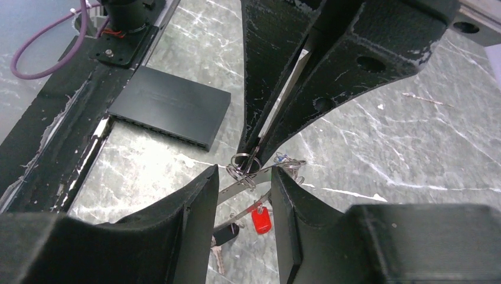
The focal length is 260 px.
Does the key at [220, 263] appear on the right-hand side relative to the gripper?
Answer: no
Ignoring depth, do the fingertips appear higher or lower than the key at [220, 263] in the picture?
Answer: higher
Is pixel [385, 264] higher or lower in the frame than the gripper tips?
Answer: lower
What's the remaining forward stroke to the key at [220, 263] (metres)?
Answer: 0.007
